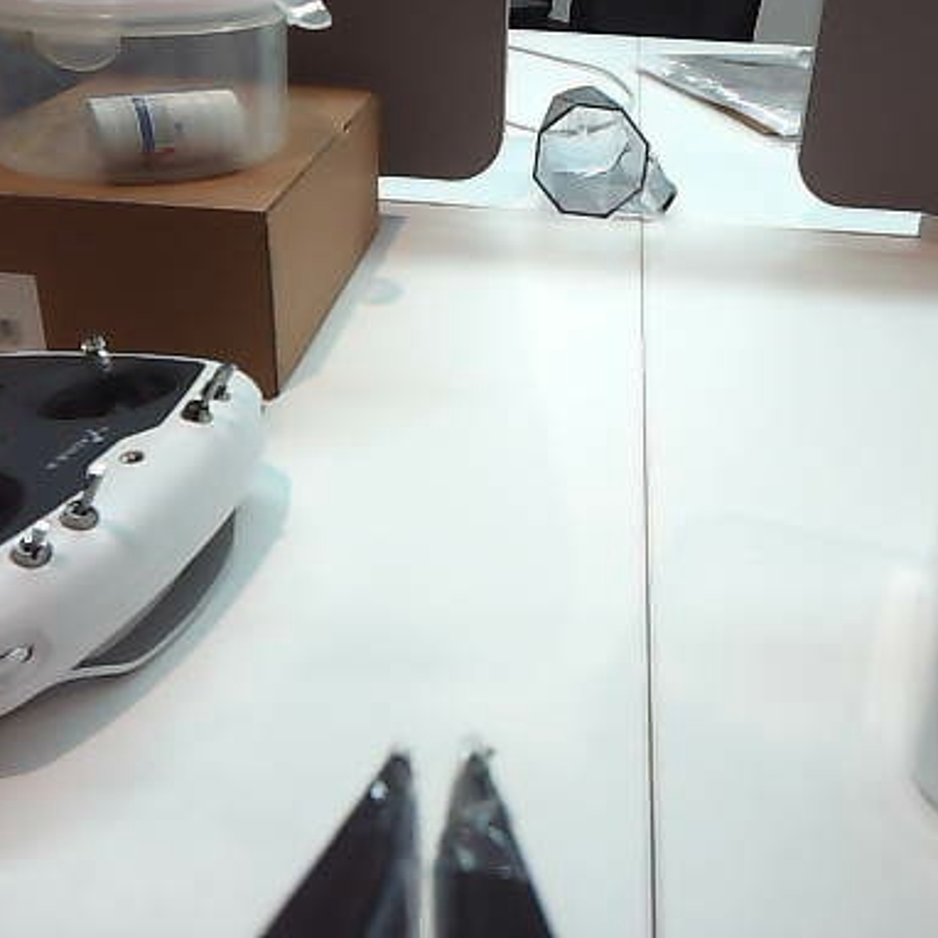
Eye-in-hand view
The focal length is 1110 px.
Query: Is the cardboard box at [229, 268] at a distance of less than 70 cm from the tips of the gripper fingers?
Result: yep
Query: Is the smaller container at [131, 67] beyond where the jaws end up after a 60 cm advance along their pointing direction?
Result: nope
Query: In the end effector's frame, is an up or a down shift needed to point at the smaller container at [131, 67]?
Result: down
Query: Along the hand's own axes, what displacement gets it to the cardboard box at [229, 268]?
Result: left: 13.1 cm, down: 12.1 cm and forward: 36.9 cm
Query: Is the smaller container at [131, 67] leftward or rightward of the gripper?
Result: left
